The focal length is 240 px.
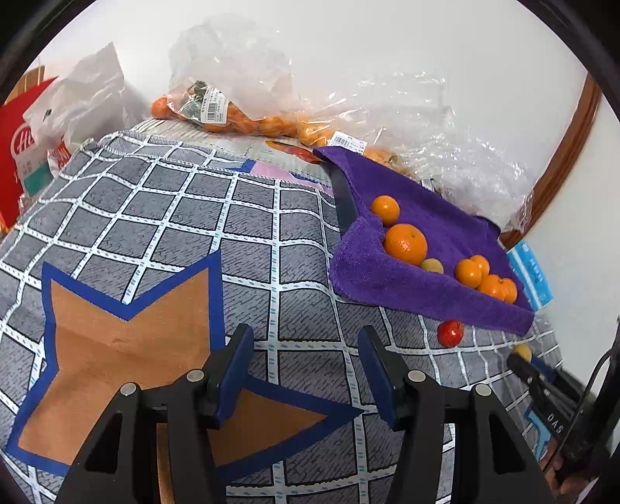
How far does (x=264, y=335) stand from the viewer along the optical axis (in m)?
0.12

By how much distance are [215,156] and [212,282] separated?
16.3 centimetres

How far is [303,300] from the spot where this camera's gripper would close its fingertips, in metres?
0.02

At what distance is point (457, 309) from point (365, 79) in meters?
0.35

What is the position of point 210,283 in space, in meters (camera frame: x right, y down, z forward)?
(-0.054, 0.008, 0.128)

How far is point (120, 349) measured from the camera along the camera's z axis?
83mm

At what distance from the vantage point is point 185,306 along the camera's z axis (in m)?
0.11

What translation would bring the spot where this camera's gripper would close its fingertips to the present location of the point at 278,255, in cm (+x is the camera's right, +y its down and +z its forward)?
(-1.8, -4.4, 3.1)

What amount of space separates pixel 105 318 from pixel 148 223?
3.04 inches

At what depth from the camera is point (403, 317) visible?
168mm

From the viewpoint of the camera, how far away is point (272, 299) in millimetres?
136

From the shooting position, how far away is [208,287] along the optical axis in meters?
0.13

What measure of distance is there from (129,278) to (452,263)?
1.064 ft

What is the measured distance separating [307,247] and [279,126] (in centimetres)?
24.7

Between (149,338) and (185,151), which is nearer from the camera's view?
(149,338)

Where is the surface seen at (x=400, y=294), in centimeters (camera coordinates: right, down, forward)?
(6.8, 1.8, 16.0)

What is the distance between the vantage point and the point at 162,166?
0.586 feet

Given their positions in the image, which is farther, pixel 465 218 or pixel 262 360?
pixel 465 218

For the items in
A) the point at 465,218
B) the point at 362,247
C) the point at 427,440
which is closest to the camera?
the point at 427,440

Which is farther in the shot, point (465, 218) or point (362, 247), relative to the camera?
point (465, 218)

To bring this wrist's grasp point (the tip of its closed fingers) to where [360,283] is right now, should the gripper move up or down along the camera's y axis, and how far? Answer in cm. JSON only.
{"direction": "up", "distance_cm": 2.6}

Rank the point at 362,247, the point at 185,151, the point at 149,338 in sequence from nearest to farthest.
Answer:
1. the point at 149,338
2. the point at 362,247
3. the point at 185,151

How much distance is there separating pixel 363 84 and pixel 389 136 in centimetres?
10.1

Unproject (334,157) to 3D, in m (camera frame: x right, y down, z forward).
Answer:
(0.031, -0.122, 0.240)

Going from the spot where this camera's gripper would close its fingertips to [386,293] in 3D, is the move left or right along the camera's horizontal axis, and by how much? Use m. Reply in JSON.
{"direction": "right", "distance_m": 0.056}

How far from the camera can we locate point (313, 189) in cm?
23.4

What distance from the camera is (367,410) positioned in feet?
0.35
